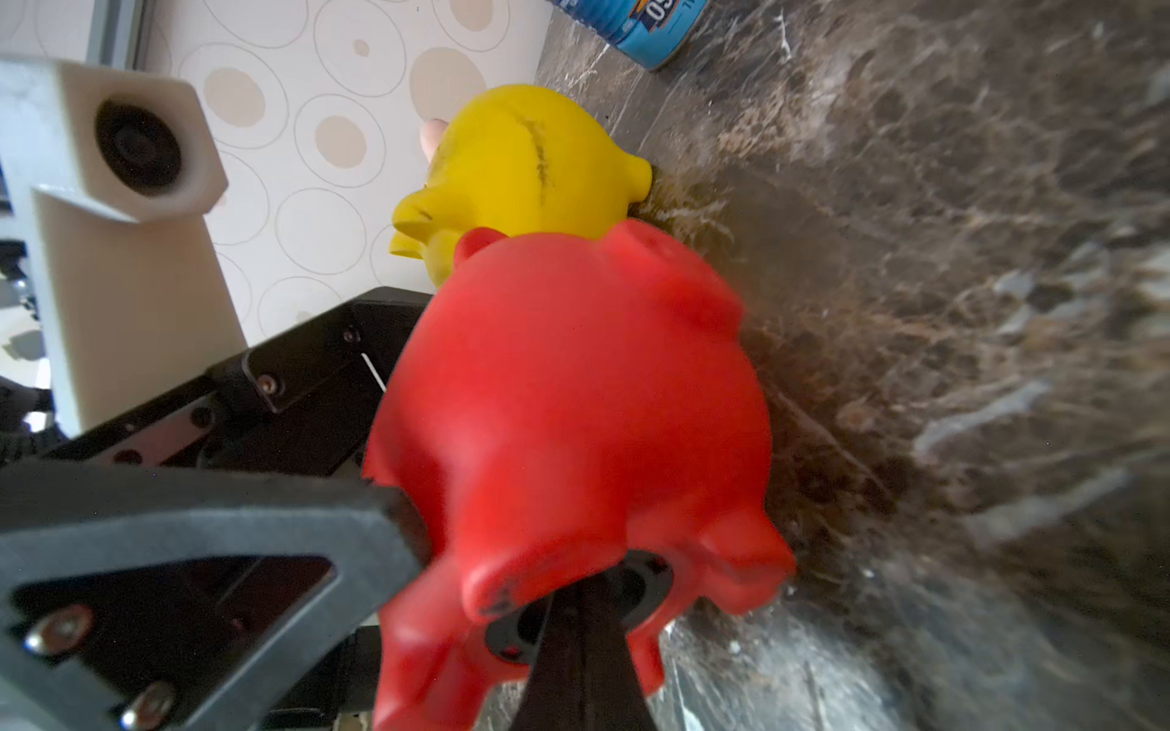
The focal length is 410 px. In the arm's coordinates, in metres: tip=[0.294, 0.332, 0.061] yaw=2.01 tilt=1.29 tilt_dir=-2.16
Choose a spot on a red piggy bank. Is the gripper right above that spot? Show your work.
Red piggy bank: at (570, 435)
Spot straight below the gripper: (585, 596)
Error right in the picture ≈ 0.033 m (measured in the arm's xy plane; from this camera angle, the point appears left of the landing spot)
Error up in the picture ≈ 0.022 m
Picture right, in the arm's axes = (cos(yaw), sin(yaw)) = (cos(2.01), sin(2.01)) = (-0.425, 0.905)
Picture up, in the arm's axes = (-sin(yaw), cos(yaw)) = (-0.905, -0.425)
Move = error right × picture right + error up × picture up = 0.033 × (-0.425, 0.905) + 0.022 × (-0.905, -0.425) = (-0.034, 0.021) m
Target = tip + move = (0.294, 0.332) + (-0.034, 0.021) = (0.260, 0.353) m
Distance to move = √((-0.034)² + 0.021²) = 0.040 m
Lined up (within 0.02 m)? 0.040 ≥ 0.02, so no
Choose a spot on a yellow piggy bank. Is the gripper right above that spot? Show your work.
Yellow piggy bank: at (530, 171)
Spot straight below the gripper: (585, 596)
Error right in the picture ≈ -0.015 m
Error up in the picture ≈ 0.145 m
Picture right, in the arm's axes = (cos(yaw), sin(yaw)) = (cos(2.01), sin(2.01)) = (-0.425, 0.905)
Picture up, in the arm's axes = (-sin(yaw), cos(yaw)) = (-0.905, -0.425)
Move = error right × picture right + error up × picture up = -0.015 × (-0.425, 0.905) + 0.145 × (-0.905, -0.425) = (-0.125, -0.075) m
Target = tip + move = (0.294, 0.332) + (-0.125, -0.075) = (0.169, 0.257) m
Distance to move = √((-0.125)² + (-0.075)²) = 0.146 m
Lined up (within 0.02 m)? 0.146 ≥ 0.02, so no
